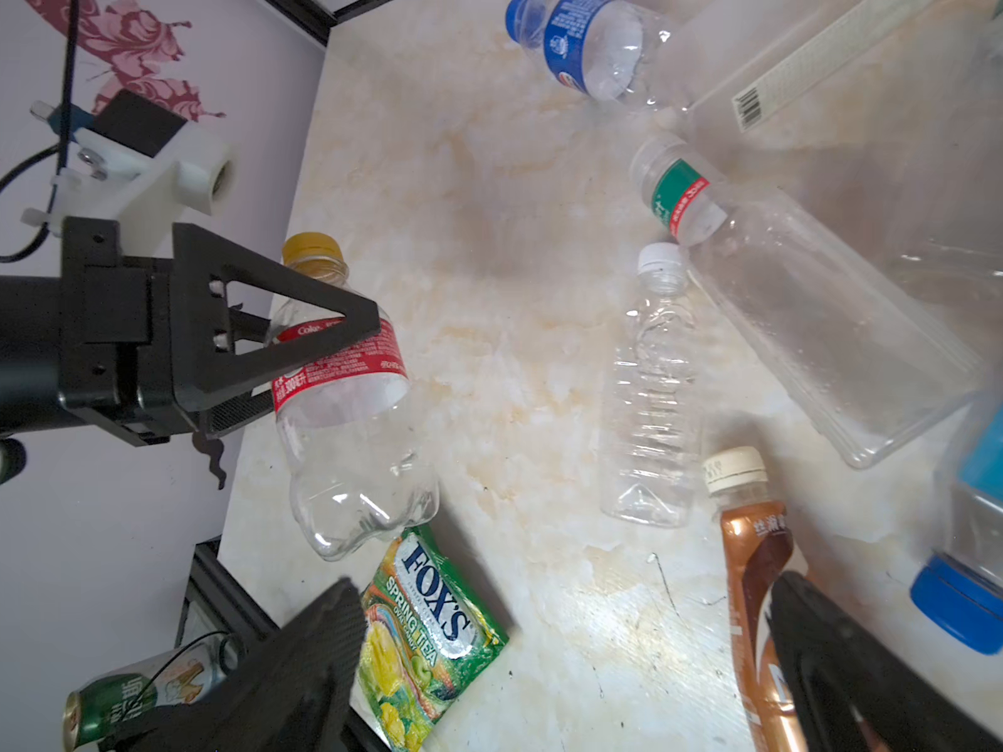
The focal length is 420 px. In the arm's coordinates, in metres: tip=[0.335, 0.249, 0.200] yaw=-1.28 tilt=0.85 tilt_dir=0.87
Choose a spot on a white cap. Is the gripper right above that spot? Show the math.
White cap: pixel (735, 468)
Where the gripper would land: (714, 514)
Offset right in the picture ≈ 0.013 m
Offset up in the picture ≈ 0.023 m
Picture right, in the arm's axes = (cos(yaw), sin(yaw)) = (cos(-1.28), sin(-1.28)) = (0.287, -0.958)
Picture up, in the arm's axes = (-sin(yaw), cos(yaw)) = (0.958, 0.287)
Move = offset right * picture right + offset up * picture up = 0.013 * (0.287, -0.958) + 0.023 * (0.958, 0.287) = (0.026, -0.006) m
Target = tip + move = (0.335, 0.249) + (0.026, -0.006) = (0.361, 0.243) m
Length of the move = sqrt(0.026^2 + (-0.006)^2) = 0.027 m
Lined up (within 0.02 m)? 0.027 >= 0.02, so no
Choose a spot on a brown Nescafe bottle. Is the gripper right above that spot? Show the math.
Brown Nescafe bottle: pixel (760, 546)
Where the gripper would land: (714, 514)
Offset right in the picture ≈ 0.023 m
Offset up in the picture ≈ -0.012 m
Picture right, in the arm's axes = (cos(yaw), sin(yaw)) = (cos(-1.28), sin(-1.28)) = (0.287, -0.958)
Picture up, in the arm's axes = (-sin(yaw), cos(yaw)) = (0.958, 0.287)
Move = offset right * picture right + offset up * picture up = 0.023 * (0.287, -0.958) + (-0.012) * (0.958, 0.287) = (-0.005, -0.025) m
Target = tip + move = (0.335, 0.249) + (-0.005, -0.025) = (0.330, 0.224) m
Length of the move = sqrt((-0.005)^2 + (-0.025)^2) = 0.025 m
Lined up (within 0.02 m)? 0.025 >= 0.02, so no
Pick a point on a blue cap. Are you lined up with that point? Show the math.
Blue cap: pixel (968, 606)
Where the gripper would land: (714, 514)
Offset right in the picture ≈ 0.096 m
Offset up in the picture ≈ -0.026 m
Picture right, in the arm's axes = (cos(yaw), sin(yaw)) = (cos(-1.28), sin(-1.28)) = (0.287, -0.958)
Picture up, in the arm's axes = (-sin(yaw), cos(yaw)) = (0.958, 0.287)
Move = offset right * picture right + offset up * picture up = 0.096 * (0.287, -0.958) + (-0.026) * (0.958, 0.287) = (0.003, -0.099) m
Target = tip + move = (0.335, 0.249) + (0.003, -0.099) = (0.338, 0.150) m
Length of the move = sqrt(0.003^2 + (-0.099)^2) = 0.099 m
Lined up (within 0.02 m)? 0.099 >= 0.02, so no
